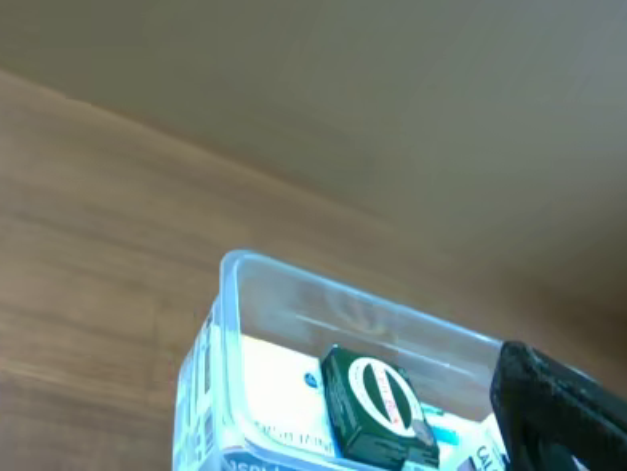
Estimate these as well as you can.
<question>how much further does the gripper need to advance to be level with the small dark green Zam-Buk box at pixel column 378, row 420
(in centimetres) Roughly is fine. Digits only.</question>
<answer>15</answer>
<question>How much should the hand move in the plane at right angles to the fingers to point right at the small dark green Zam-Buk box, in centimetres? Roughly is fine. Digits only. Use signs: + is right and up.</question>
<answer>[8, -19]</answer>
